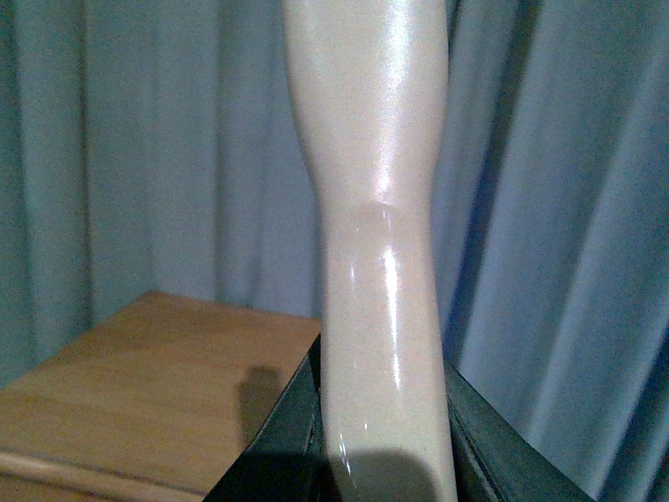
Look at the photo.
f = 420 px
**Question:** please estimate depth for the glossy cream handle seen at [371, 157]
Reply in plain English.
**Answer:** Somewhere near 84 mm.

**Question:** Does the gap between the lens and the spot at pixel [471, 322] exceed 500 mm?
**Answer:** Yes.

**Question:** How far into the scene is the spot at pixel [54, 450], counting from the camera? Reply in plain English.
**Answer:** I'd say 450 mm.

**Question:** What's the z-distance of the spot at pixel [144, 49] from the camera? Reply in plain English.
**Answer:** I'd estimate 634 mm.

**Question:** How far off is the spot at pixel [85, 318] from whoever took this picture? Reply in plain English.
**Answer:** Approximately 759 mm.

